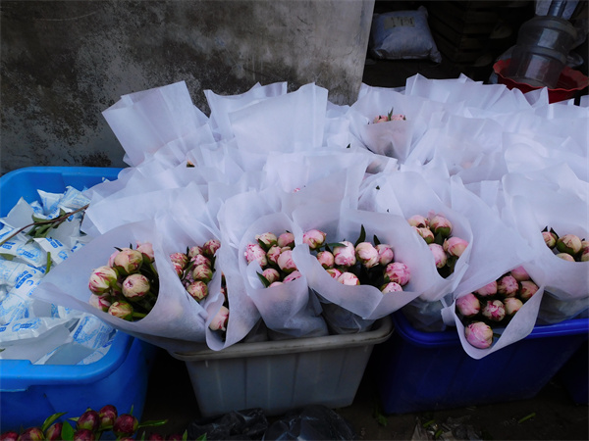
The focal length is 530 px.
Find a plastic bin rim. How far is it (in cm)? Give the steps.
Pixel: (294, 345)
Endpoints: (174, 357), (392, 331)
Size in the image = √((392 − 174)² + (357 − 331)²) = 220 px
Real size ≈ 40.0 cm
Distance from the camera = focal length × real size ÷ size in the image = 530 × 40.0 ÷ 220 = 96.4 cm
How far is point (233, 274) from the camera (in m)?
0.903
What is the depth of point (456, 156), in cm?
123.2
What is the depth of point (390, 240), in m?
0.952
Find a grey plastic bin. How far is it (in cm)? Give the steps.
Pixel: (283, 371)
Endpoints: (192, 385), (389, 336)
Size in the image = √((389 − 192)² + (385 − 336)²) = 203 px
Real size ≈ 41.0 cm
Distance from the camera = focal length × real size ÷ size in the image = 530 × 41.0 ÷ 203 = 107.0 cm
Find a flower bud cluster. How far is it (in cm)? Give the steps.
Pixel: (361, 263)
Endpoints: (303, 240), (409, 278)
Size in the image = √((409 − 303)² + (278 − 240)²) = 113 px
Real size ≈ 19.5 cm
Distance from the camera = focal length × real size ÷ size in the image = 530 × 19.5 ÷ 113 = 91.5 cm
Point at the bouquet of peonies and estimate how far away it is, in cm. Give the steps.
Pixel: (432, 232)
Endpoints: (402, 171), (444, 328)
Size in the image = √((444 − 402)² + (328 − 171)²) = 163 px
Real size ≈ 30.1 cm
Distance from the camera = focal length × real size ÷ size in the image = 530 × 30.1 ÷ 163 = 97.9 cm
